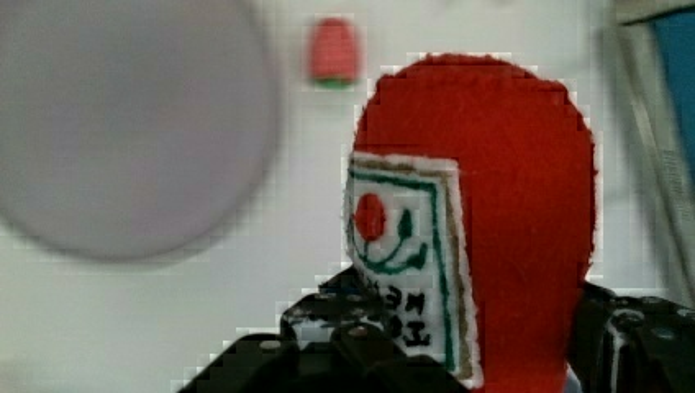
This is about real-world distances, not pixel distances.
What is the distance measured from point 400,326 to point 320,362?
2.9 cm

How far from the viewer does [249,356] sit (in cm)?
10.0

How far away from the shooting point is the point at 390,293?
0.130m

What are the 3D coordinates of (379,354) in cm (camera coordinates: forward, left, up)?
(10.1, -0.5, -3.3)

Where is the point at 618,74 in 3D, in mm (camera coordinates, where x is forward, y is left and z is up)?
(405, -210, 93)

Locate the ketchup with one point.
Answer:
[507, 203]

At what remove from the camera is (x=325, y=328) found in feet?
0.370

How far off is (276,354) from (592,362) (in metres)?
0.081

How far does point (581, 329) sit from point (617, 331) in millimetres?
18

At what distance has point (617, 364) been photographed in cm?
11.7

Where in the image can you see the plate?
(123,123)

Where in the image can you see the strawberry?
(333, 53)

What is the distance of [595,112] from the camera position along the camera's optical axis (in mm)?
404

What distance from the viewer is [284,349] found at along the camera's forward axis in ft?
0.334

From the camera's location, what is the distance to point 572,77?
408mm

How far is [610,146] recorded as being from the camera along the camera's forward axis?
400 mm
